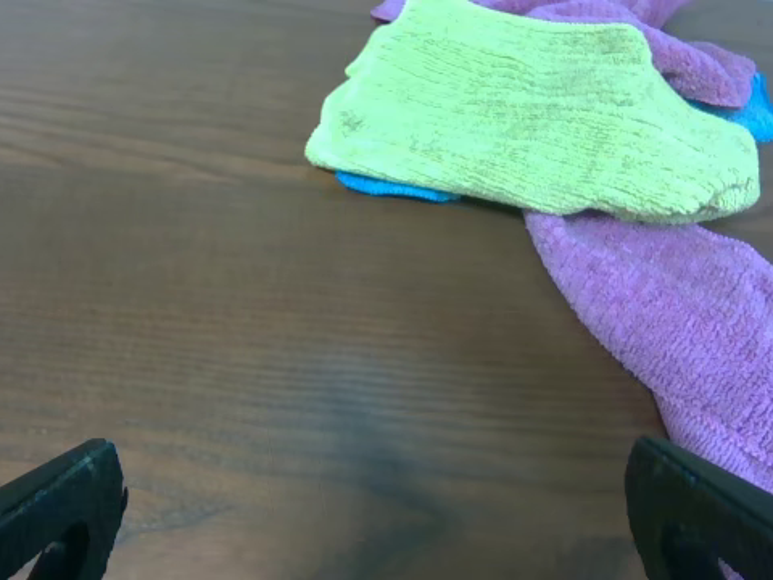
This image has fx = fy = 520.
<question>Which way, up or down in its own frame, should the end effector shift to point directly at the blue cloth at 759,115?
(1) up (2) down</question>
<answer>(1) up</answer>
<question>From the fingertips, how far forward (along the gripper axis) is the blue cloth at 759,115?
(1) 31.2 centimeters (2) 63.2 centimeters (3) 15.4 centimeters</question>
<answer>(1) 31.2 centimeters</answer>
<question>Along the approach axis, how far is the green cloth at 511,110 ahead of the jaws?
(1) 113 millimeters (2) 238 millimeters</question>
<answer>(2) 238 millimeters</answer>
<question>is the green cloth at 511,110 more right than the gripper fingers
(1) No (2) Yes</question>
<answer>(2) Yes</answer>
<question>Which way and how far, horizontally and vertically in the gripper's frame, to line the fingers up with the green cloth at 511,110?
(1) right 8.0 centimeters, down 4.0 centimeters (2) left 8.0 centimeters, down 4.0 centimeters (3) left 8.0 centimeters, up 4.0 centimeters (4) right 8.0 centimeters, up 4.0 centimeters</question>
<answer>(4) right 8.0 centimeters, up 4.0 centimeters</answer>
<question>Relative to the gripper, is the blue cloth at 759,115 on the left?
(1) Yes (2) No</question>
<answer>(2) No</answer>
